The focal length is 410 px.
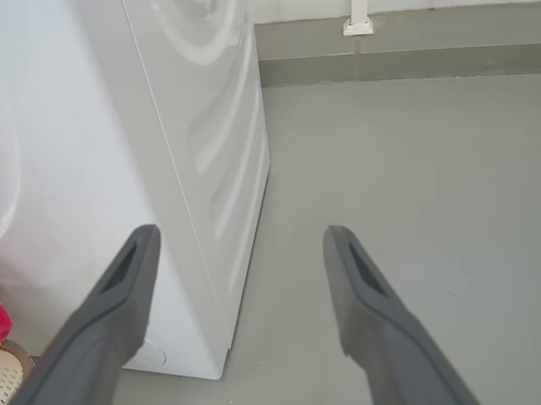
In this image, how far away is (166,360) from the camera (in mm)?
439

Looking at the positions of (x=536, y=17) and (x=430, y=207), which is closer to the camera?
(x=430, y=207)

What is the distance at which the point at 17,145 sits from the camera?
24.9 cm

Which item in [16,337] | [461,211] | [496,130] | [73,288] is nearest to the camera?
[73,288]

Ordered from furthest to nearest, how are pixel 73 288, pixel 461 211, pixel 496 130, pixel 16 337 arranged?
1. pixel 496 130
2. pixel 461 211
3. pixel 16 337
4. pixel 73 288

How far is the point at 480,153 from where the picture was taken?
71.6 cm

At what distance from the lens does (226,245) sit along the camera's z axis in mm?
463

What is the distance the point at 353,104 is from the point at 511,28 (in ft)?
1.224

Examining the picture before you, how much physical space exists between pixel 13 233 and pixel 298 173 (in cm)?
49.1

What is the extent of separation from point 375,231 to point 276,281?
6.43 inches

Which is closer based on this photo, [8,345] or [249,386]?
[8,345]

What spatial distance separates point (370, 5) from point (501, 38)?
0.983 feet

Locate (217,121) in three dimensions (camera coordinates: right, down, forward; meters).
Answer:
(-0.055, -0.084, 0.416)

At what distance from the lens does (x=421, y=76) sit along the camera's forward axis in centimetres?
89.8

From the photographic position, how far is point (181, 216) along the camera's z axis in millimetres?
329

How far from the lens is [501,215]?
61.4 cm

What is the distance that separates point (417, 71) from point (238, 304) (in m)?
0.649

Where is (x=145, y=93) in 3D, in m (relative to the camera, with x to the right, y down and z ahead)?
(-0.082, -0.072, 0.260)

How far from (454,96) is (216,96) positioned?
0.622 meters

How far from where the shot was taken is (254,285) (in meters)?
0.567

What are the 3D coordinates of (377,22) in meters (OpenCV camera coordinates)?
(0.255, -0.433, 0.982)

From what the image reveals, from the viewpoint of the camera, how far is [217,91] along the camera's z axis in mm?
412
